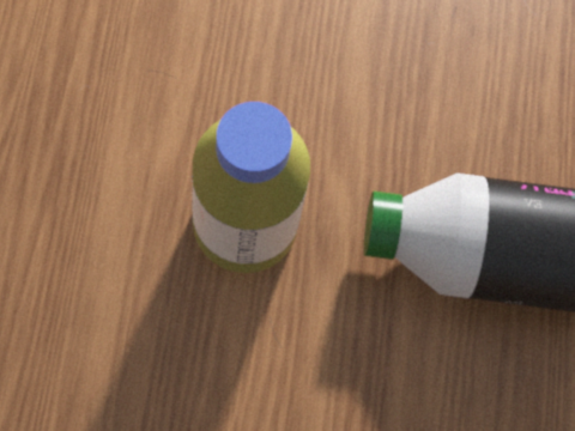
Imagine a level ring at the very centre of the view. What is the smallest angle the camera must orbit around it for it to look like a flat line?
70°
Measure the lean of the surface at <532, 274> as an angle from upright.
42°
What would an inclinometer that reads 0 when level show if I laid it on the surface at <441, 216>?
32°
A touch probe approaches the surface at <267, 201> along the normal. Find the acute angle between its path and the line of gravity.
60°
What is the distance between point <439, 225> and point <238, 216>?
9.1 cm
